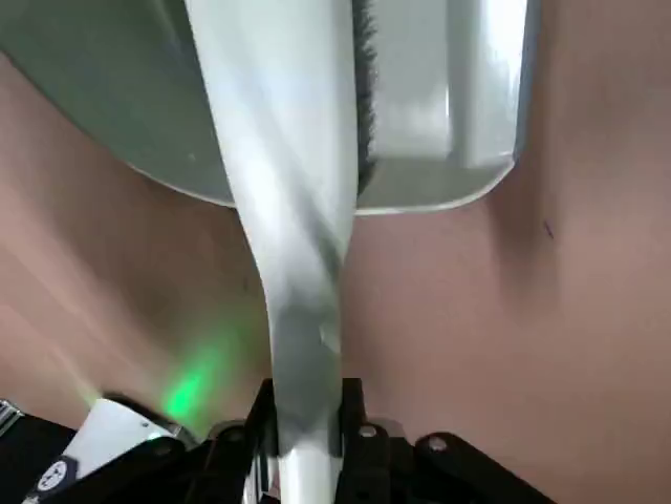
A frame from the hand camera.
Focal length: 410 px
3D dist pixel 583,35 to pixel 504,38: 0.025 m
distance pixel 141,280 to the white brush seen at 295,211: 0.299 m
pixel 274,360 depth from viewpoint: 0.122 m
